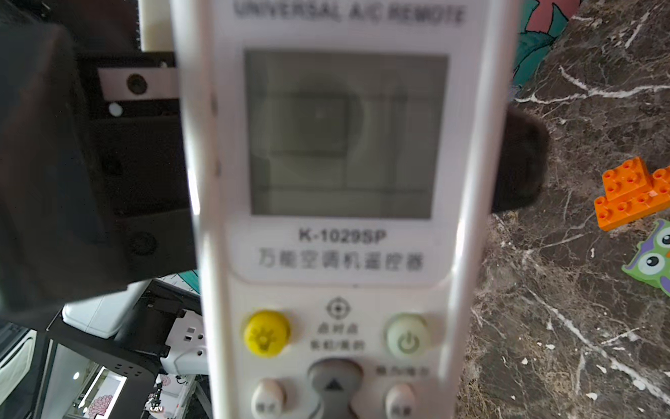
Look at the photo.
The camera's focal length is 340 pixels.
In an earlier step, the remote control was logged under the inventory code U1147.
Operator: Find the distance between the orange brick at (638, 196) and the camera. Measure in mm. Number only.
Robot: 312
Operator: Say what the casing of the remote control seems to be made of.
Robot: The casing seems to be made of plastic.
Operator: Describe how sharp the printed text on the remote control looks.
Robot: Slightly blurry
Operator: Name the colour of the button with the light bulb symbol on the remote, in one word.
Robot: Yellow
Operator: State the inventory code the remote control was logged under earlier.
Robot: The remote control was logged under the inventory code U1147.
